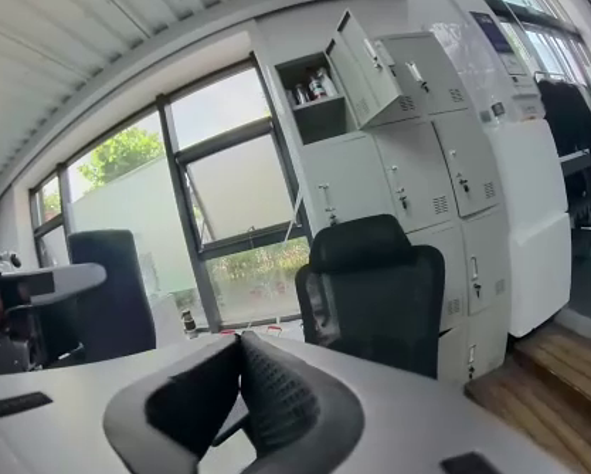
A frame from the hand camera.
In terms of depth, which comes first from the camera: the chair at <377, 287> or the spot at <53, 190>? chair at <377, 287>
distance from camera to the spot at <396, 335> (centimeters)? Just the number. 69.0
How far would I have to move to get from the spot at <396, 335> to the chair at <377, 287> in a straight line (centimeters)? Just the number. 17.4
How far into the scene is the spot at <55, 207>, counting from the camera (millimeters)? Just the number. 1665
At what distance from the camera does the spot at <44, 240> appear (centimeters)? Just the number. 170.3
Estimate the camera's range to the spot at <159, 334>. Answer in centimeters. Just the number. 116.0
